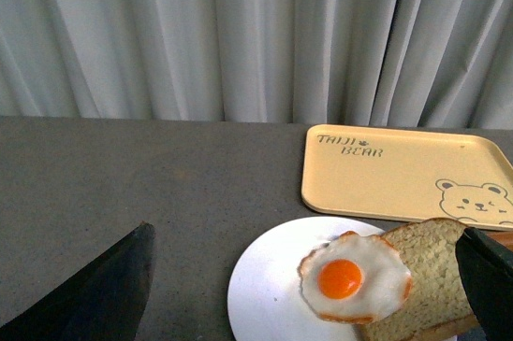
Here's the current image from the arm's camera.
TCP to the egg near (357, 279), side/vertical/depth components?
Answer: 69 millimeters to the right, 191 millimeters down, 156 millimeters forward
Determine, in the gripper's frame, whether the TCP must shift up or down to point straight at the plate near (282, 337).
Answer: down
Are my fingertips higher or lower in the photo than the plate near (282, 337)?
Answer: higher
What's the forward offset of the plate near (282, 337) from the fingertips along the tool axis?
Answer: about 127 millimeters
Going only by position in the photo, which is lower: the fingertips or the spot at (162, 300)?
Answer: the spot at (162, 300)
